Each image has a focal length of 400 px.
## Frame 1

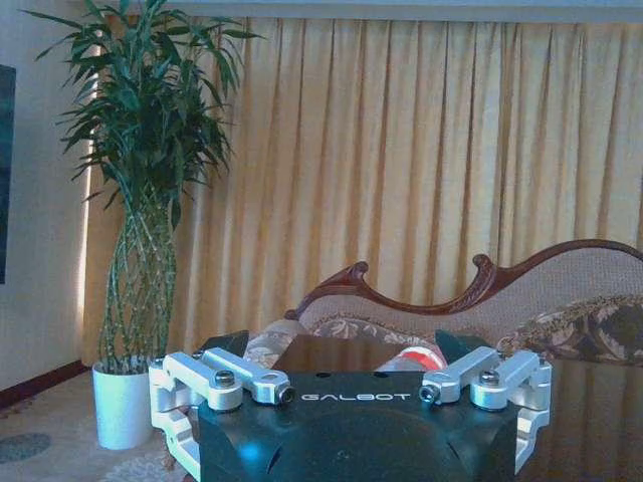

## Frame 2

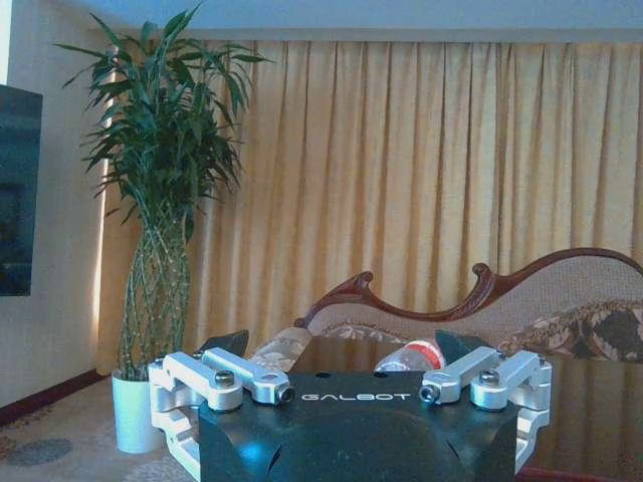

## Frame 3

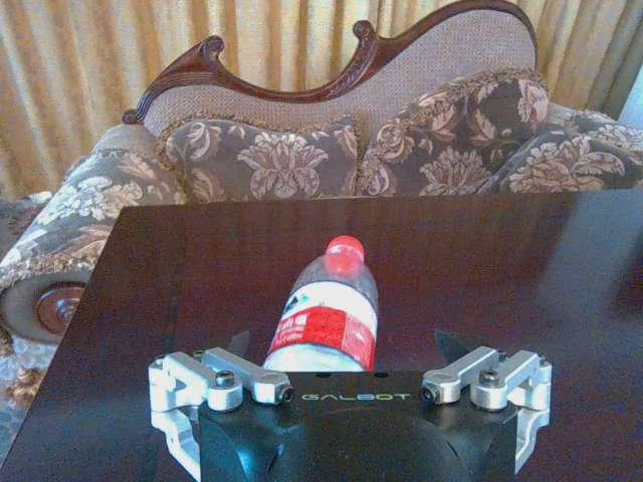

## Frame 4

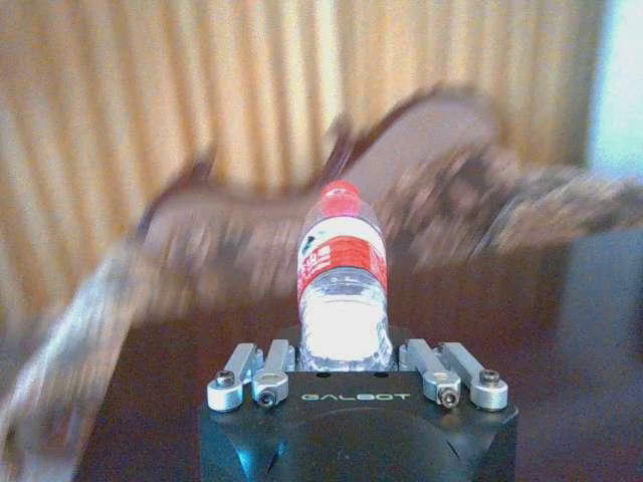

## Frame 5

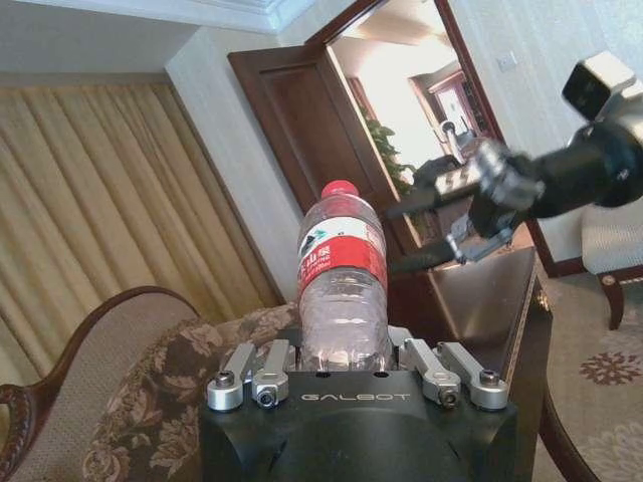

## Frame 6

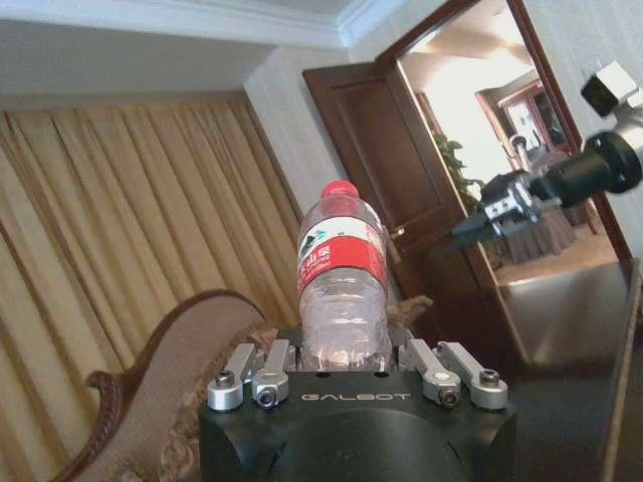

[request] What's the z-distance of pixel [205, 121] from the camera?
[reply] approx. 9.5 feet
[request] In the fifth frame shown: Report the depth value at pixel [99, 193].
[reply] approx. 7.8 feet
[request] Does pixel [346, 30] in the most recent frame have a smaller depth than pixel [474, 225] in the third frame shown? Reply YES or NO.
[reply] NO
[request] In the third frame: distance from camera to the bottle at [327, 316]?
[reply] approx. 0.8 feet
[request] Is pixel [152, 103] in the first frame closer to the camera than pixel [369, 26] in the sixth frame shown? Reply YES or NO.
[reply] YES
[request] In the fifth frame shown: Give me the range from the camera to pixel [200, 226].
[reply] approx. 9.4 feet
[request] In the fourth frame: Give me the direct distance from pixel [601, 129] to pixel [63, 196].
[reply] approx. 8.4 feet
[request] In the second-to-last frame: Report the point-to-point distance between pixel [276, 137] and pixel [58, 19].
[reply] approx. 3.6 feet
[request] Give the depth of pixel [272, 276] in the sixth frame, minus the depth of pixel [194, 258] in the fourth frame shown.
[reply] 5.1 feet
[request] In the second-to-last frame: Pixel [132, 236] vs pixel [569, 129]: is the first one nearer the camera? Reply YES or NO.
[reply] NO
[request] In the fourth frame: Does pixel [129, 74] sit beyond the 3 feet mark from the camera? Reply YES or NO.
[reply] YES
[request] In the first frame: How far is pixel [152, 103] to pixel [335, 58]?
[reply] approx. 3.9 feet
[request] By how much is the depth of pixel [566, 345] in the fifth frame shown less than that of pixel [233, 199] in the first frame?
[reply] 2.3 feet
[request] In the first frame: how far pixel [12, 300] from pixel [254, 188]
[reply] approx. 4.7 feet
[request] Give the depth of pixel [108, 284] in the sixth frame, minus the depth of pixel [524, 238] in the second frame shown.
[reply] -1.1 feet
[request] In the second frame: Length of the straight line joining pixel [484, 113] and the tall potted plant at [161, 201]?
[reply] approx. 6.4 feet
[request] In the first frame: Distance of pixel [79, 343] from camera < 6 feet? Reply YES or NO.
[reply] NO
